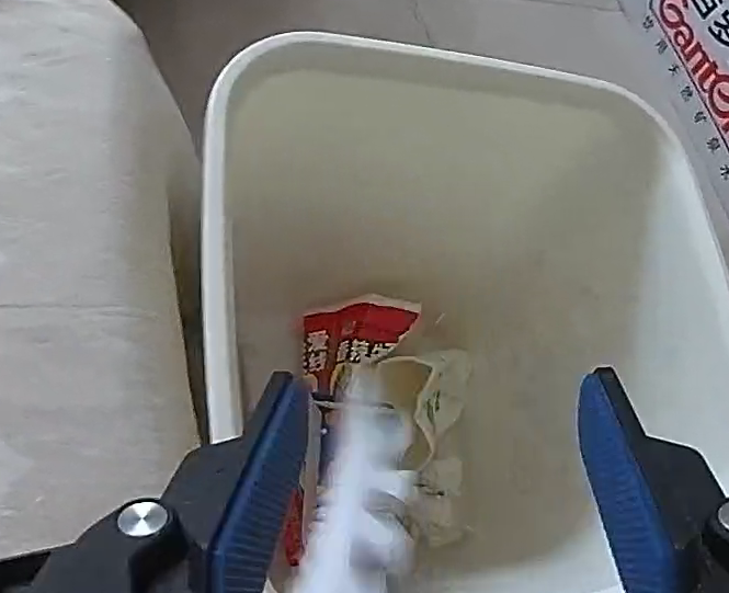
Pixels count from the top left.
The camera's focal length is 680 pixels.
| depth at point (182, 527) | 8.2 centimeters |
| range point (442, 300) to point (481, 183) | 12.5 centimeters |
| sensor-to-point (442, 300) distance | 44.5 centimeters |
